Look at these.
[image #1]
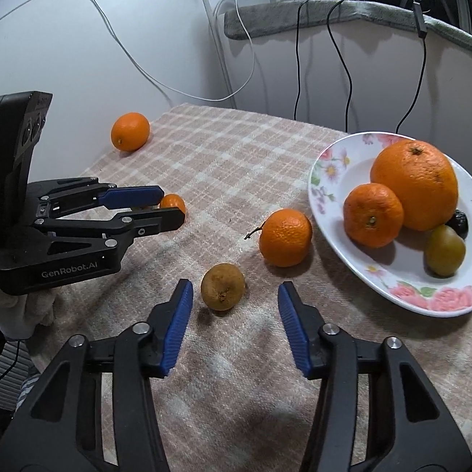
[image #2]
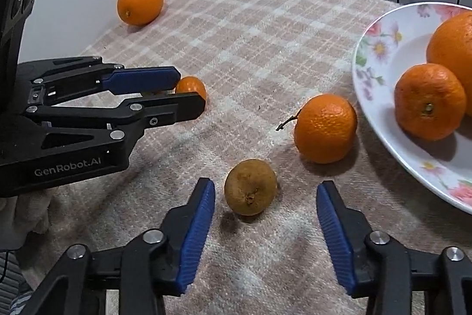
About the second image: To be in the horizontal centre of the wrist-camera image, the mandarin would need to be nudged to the left.
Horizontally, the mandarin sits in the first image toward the right.
